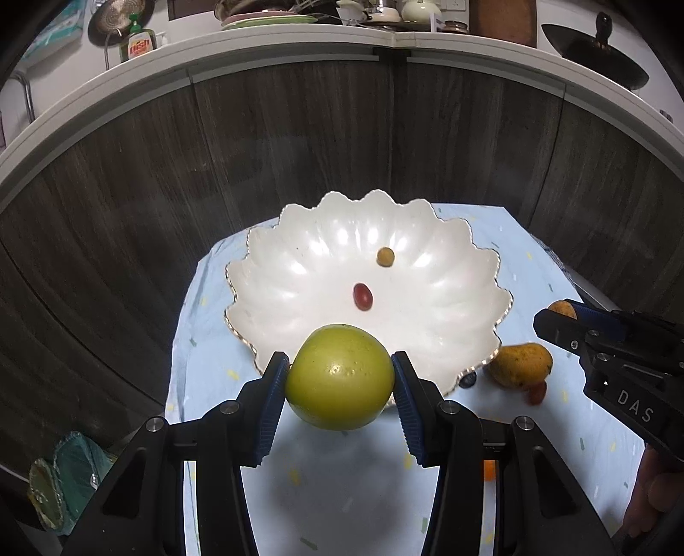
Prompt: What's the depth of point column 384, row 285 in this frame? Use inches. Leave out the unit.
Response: 12.1

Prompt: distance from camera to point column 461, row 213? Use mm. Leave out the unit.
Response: 413

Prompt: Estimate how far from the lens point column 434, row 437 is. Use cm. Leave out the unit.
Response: 6.3

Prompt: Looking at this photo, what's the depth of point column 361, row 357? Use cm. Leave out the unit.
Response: 9.5

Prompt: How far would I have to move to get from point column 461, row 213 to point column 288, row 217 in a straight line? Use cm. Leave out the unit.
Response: 30.0

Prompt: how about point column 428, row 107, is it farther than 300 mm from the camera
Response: yes

